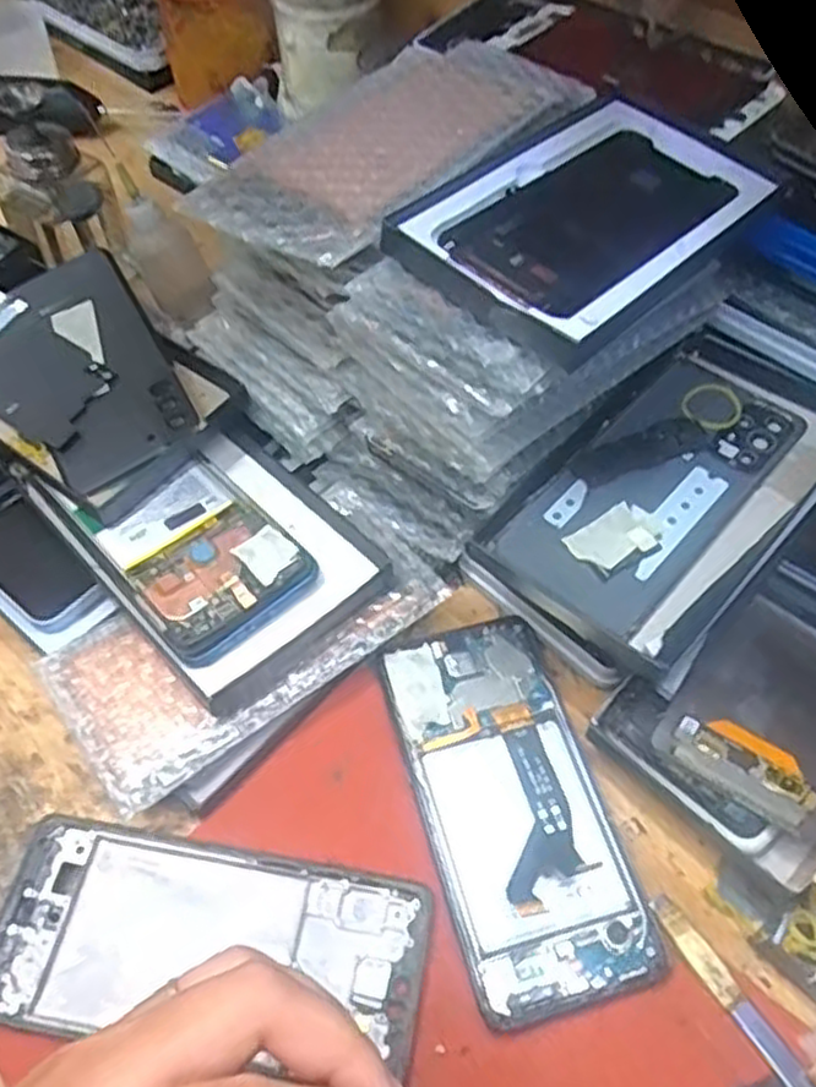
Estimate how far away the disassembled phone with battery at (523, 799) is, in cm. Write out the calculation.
Edge pixels: (456, 631), (582, 1008)
Actual size ≈ 16.6 cm
Size in the image = √((582 - 456)² + (1008 - 631)²) = 397 px
Focal length ≈ 860 px
Distance from the camera = focal length · actual size / size in the image = 860 · 16.6 / 397 = 36.0 cm
